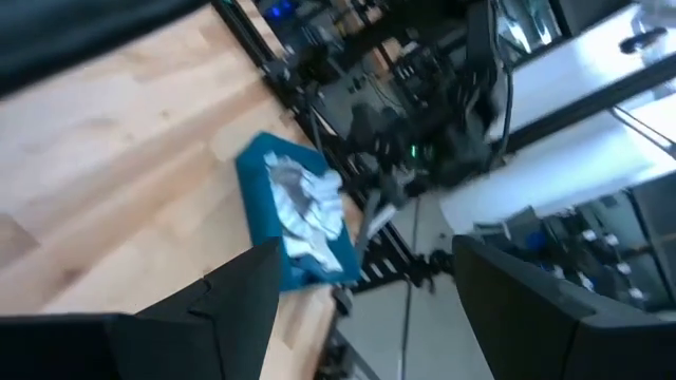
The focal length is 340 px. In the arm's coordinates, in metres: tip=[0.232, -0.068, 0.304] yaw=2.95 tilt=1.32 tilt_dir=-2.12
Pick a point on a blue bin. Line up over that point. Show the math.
Blue bin: pixel (264, 222)
Going straight down, the gripper lands: below the picture
Error right in the picture ≈ 0.168 m
Error up in the picture ≈ 0.269 m
Picture right, in the arm's axes = (cos(yaw), sin(yaw)) = (cos(2.95), sin(2.95)) = (-0.982, 0.190)
Picture up, in the arm's axes = (-sin(yaw), cos(yaw)) = (-0.190, -0.982)
Move = error right × picture right + error up × picture up = 0.168 × (-0.982, 0.190) + 0.269 × (-0.190, -0.982) = (-0.216, -0.232) m
New position = tip + move = (0.232, -0.068) + (-0.216, -0.232) = (0.016, -0.300) m
Distance to move = √((-0.216)² + (-0.232)²) = 0.317 m
Lined up before the move (within 0.02 m)? 0.317 ≥ 0.02, so no
